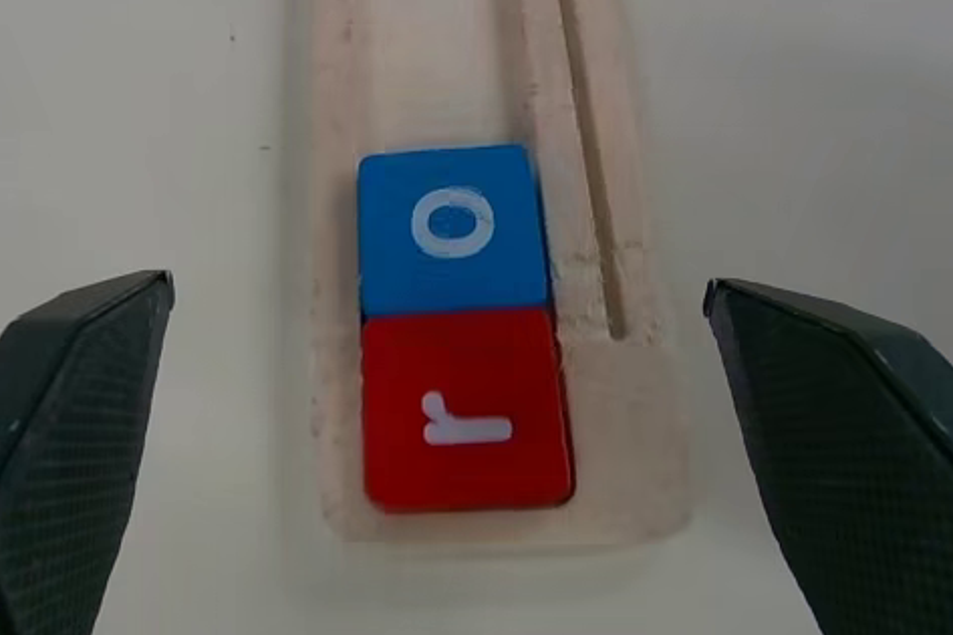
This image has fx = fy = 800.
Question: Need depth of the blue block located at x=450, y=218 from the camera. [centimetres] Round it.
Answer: Approximately 15cm.

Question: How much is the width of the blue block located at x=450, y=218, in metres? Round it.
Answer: Roughly 0.03m.

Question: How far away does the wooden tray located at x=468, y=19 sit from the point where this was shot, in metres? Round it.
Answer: Depth: 0.18m.

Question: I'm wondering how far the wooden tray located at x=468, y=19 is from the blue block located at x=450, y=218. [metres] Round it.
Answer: Roughly 0.06m.

